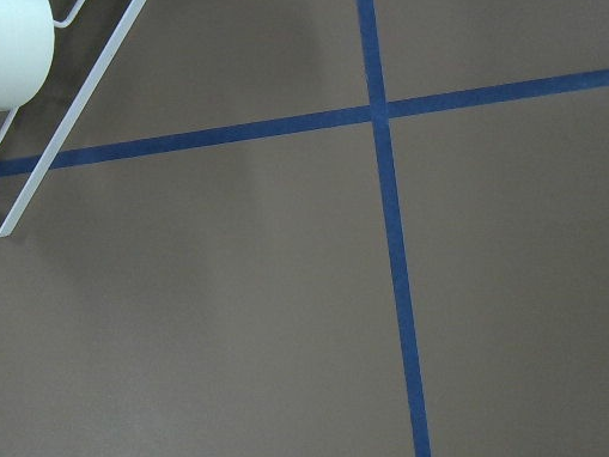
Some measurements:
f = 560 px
Operator: Give the depth of point [286, 377] relative to the camera.
Robot: approx. 353mm
Operator: Can you tell how far point [556, 84] is from the camera?
Robot: approx. 328mm
Operator: Estimate the distance that separates point [556, 84] and point [20, 253].
Robot: approx. 344mm
Operator: Give me the range from the camera to point [308, 312].
Robot: approx. 348mm
Operator: Report the depth value at point [7, 186].
Robot: approx. 345mm
